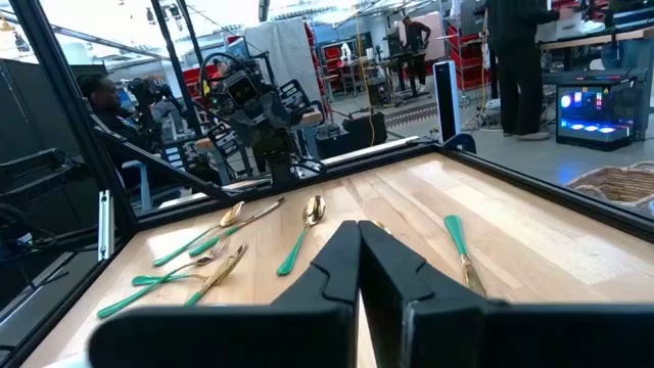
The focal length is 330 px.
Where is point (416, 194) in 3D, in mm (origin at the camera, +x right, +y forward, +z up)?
(161, 595, -19)

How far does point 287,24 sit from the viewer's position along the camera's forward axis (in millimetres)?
3466

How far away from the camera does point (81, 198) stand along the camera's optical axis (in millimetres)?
3208

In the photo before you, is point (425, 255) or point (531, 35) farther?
point (531, 35)

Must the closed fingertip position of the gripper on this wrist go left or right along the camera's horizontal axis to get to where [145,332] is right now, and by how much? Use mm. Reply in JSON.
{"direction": "left", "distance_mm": 29}

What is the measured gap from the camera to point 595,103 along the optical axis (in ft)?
9.504

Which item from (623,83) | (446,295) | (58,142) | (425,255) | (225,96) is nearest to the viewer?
(446,295)

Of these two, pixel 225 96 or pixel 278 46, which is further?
pixel 278 46

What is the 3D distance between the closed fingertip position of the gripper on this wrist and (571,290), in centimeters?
30.9

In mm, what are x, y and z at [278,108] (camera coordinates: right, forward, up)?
(-83, 578, 131)

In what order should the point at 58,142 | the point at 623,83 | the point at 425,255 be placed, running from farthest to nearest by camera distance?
the point at 58,142, the point at 623,83, the point at 425,255

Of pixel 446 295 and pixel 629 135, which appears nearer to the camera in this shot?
pixel 446 295

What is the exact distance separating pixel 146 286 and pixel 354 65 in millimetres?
5169

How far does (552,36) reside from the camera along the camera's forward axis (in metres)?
3.493

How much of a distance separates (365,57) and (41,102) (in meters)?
4.072

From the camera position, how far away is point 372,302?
0.084 m

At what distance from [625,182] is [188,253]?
2288 millimetres

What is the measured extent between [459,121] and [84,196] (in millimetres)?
3594

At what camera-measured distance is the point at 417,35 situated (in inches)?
196.88

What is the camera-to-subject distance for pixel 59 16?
368.7cm

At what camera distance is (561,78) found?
3.160m

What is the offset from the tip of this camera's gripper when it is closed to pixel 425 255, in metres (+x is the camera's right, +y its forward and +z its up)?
(0.114, 0.308, -0.070)

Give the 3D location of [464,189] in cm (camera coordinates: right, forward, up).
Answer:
(23.6, 56.8, -0.9)

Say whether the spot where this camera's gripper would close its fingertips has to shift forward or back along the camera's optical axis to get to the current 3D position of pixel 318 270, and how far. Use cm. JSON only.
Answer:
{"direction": "back", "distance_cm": 3.8}

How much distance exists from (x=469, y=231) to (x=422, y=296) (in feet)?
1.391

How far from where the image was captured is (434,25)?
498.6cm

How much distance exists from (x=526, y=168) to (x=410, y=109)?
256.3 cm
